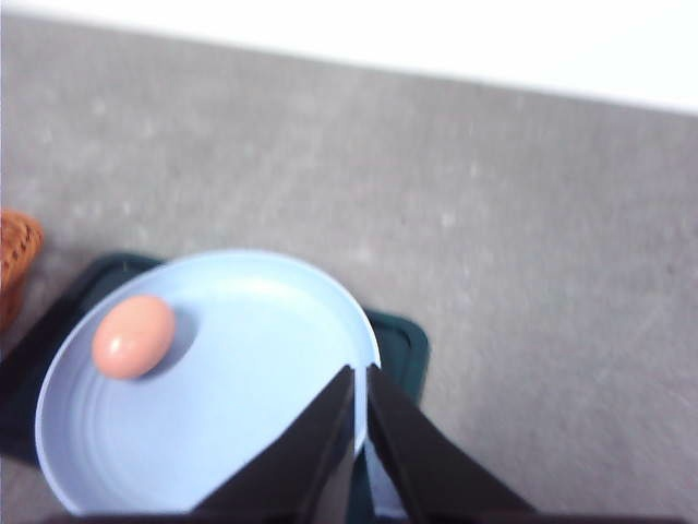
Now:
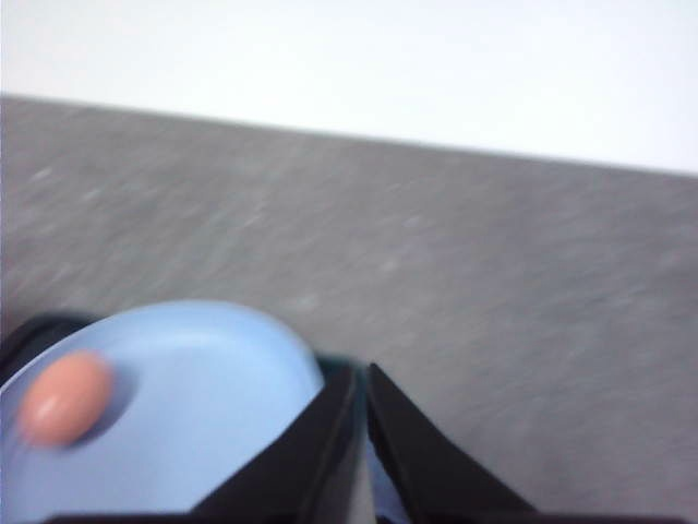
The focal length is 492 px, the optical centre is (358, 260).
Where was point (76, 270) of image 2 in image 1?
[138, 209]
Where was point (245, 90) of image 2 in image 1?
[303, 17]
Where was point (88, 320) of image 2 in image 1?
[151, 262]
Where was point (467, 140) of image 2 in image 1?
[539, 79]
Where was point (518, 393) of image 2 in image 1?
[579, 363]
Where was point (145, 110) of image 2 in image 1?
[199, 37]
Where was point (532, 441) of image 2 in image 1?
[591, 414]
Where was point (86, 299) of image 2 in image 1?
[149, 240]
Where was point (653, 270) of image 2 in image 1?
out of view
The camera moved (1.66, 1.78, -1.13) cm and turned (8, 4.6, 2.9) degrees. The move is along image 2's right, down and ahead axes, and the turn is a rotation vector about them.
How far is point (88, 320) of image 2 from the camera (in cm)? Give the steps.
In image 1: (151, 262)
Lens distortion: small
Corrected for the turn = (151, 262) rotated by (-8, -4.6, -2.9) degrees = (102, 345)
Parallax in y = 345 - 320 = 25 px
Pixels from centre = 345 - 260 = 85 px
Depth = (focal length · move down - pixels from centre · move ahead) / parallax = (492 · 1.78 - 85 · (-1.13)) / 25 = (875.76 - (-96.05)) / 25 = 971.81 / 25 = 38.9 cm
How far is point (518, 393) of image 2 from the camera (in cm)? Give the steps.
In image 1: (579, 363)
Lens distortion: small
Corrected for the turn = (579, 363) rotated by (-8, -4.6, -2.9) degrees = (547, 422)
Parallax in x = 547 - 518 = 29 px
Pixels from centre = 547 - 358 = 189 px
Depth = (focal length · move right - pixels from centre · move ahead) / parallax = (492 · 1.66 - 189 · (-1.13)) / 29 = (816.72 - (-213.57)) / 29 = 1030.29 / 29 = 35.5 cm
